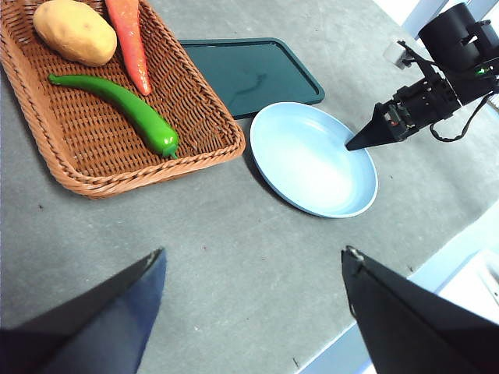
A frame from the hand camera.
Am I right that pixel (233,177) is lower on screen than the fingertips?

No.

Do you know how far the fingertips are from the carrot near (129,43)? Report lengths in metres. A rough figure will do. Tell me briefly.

About 0.40 meters from the carrot near (129,43).

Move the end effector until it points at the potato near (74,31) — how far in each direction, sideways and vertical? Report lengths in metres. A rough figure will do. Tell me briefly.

Jog 0.20 meters left and 0.09 meters up.

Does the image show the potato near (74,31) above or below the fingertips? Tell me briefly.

The potato near (74,31) appears above the fingertips in the image.

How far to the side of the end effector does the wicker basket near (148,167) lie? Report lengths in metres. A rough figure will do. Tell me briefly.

That's 0.10 meters left.

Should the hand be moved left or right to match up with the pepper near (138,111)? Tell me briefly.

From what I can see, left.

